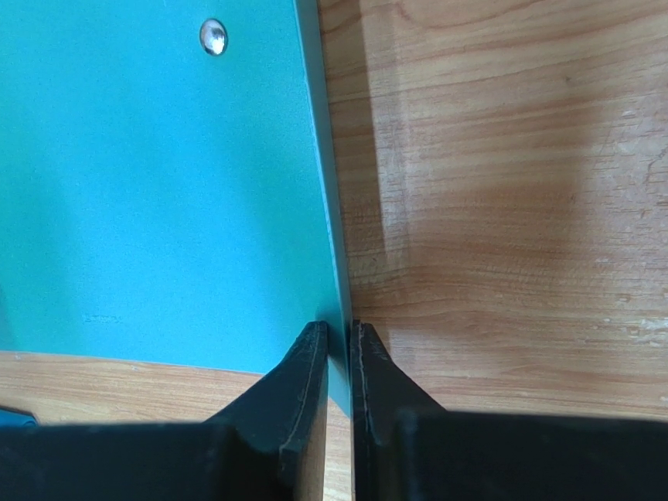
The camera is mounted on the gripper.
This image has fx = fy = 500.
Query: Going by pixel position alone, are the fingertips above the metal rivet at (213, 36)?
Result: Nope.
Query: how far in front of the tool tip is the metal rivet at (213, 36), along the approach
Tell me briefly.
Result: About 0.053 meters, forward only.
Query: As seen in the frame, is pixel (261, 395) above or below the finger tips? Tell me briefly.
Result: Pixel (261, 395) appears below the finger tips in the frame.
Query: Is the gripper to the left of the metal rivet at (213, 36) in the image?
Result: nope
